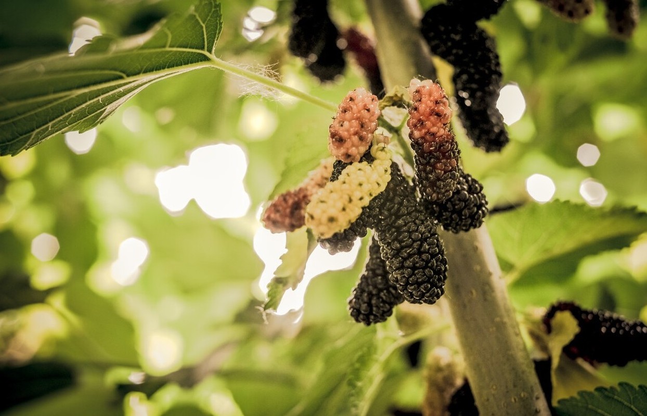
Between the mulberry at pixel x=469, y=73 and the pink mulberry at pixel x=432, y=141, the greater distance from the camera belongs to the mulberry.
A ruler laid along the pink mulberry at pixel x=432, y=141 would read about 2 cm.
The camera sees the thin stem at pixel x=271, y=84 at a depth of 15 cm.
The estimated width of the cluster of mulberry at pixel x=388, y=202 is 5 cm.
Taking its longest dimension, the mulberry at pixel x=469, y=73 measures about 4 cm.
